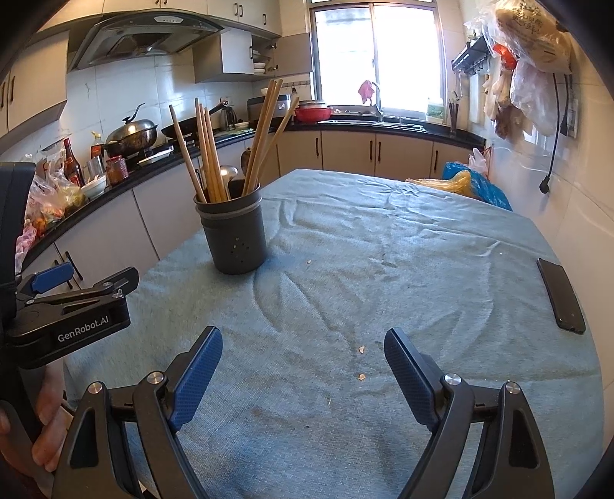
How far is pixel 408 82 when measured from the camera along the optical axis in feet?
4.512

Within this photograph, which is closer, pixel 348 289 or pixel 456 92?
pixel 348 289

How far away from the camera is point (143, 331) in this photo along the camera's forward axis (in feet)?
0.715

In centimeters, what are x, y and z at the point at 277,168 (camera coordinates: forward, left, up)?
(169.2, 19.4, 74.2)

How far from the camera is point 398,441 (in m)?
0.129

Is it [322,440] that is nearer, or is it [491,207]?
[322,440]

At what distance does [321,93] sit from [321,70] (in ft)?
0.813

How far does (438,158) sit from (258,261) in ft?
4.627

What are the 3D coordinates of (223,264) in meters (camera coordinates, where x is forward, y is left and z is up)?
(0.287, 0.100, 0.001)

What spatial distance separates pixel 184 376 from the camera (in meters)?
0.073

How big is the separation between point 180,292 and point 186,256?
0.082 m

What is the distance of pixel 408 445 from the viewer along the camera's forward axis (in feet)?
0.407

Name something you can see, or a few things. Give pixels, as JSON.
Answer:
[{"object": "black phone", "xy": [560, 294]}]

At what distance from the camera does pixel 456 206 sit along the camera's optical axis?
0.439m

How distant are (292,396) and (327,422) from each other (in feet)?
0.117

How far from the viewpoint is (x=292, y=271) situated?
29.4cm

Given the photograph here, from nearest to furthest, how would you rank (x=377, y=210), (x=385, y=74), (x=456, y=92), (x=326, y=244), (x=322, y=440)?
(x=322, y=440) → (x=326, y=244) → (x=377, y=210) → (x=456, y=92) → (x=385, y=74)

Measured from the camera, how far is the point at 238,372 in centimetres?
18.8
